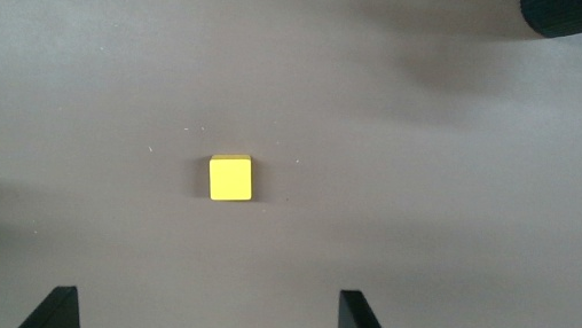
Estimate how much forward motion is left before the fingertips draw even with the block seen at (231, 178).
about 373 millimetres
